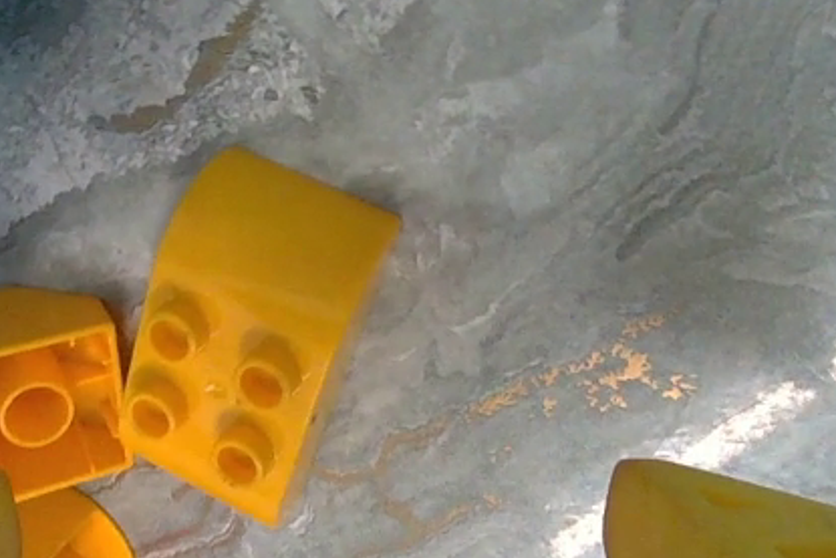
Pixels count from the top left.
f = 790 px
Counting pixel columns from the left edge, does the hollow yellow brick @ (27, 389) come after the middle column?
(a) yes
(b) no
(b) no
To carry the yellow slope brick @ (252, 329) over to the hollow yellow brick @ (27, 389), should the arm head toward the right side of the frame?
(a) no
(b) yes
(a) no
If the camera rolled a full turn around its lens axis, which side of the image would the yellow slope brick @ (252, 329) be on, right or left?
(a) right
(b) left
(b) left
